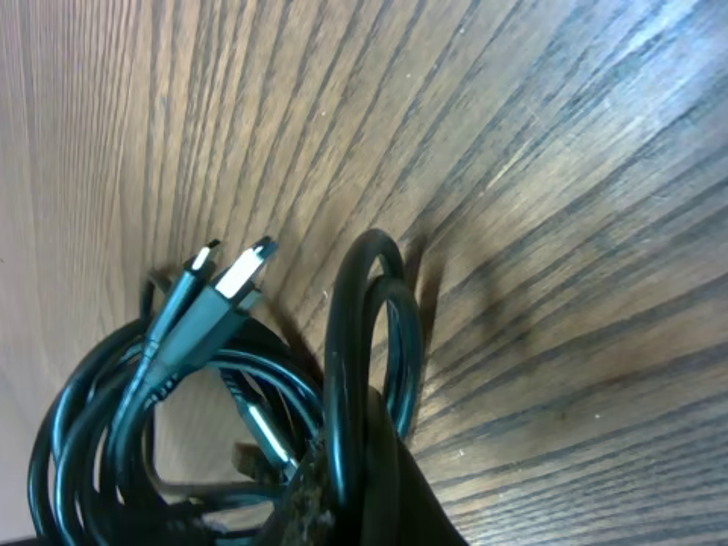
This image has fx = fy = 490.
pixel (164, 169) further than 10 in from cam
A: No
B: Yes
Answer:
A
Estimate how far from the lens pixel (373, 434) is.
A: 3.2 in
B: 1.8 in
Answer:
A
Which sits further from the lens, pixel (267, 331) or pixel (596, 375)?
A: pixel (596, 375)
B: pixel (267, 331)
Answer:
B
From this vantage point, how far off is pixel (630, 343)?
A: 15.1 in
B: 7.2 in
C: 31.6 in
D: 3.4 in
Answer:
D
Work out how far pixel (601, 520) is from the camera's viewpoint.
A: 2.0 in
B: 4.1 in
C: 0.9 in
D: 0.4 in
Answer:
B
